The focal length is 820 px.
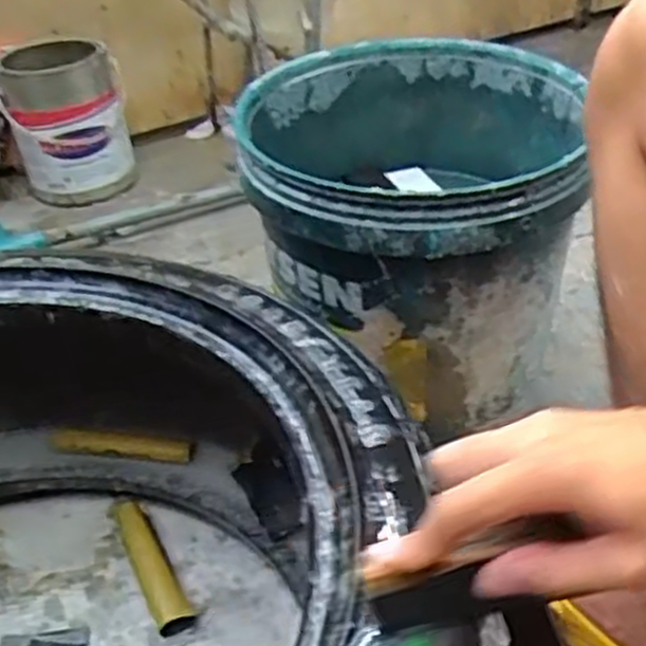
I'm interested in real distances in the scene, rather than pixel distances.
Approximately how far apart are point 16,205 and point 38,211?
34mm

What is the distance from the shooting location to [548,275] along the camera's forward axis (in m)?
0.693

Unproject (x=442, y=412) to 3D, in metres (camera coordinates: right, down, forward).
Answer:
(0.108, 0.081, 0.735)

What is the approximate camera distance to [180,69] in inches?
55.86

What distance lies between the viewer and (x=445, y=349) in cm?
68.5

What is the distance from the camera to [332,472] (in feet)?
1.580

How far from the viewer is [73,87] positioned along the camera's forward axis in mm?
1216

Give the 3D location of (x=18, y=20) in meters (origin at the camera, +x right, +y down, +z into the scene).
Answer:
(-0.487, -0.483, 1.372)

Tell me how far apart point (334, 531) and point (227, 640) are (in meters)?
0.273

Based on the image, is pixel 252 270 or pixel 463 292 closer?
pixel 463 292

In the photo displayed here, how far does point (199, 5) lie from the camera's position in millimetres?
1285

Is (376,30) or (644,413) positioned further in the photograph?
(376,30)

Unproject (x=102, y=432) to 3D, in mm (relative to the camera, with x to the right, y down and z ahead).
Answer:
(-220, 110, 823)

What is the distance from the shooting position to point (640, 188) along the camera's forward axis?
0.460 m

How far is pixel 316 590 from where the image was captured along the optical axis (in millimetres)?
426

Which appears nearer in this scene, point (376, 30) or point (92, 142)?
point (92, 142)

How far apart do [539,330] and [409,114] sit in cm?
27.1

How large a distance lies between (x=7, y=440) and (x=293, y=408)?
420mm

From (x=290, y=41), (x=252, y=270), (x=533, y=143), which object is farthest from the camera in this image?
(x=290, y=41)

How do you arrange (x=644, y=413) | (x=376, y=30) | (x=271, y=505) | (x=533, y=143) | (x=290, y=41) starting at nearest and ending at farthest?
(x=644, y=413) → (x=271, y=505) → (x=533, y=143) → (x=290, y=41) → (x=376, y=30)

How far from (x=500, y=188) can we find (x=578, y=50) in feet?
4.589

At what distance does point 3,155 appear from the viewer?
4.369 ft

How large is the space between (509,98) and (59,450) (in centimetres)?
55.8
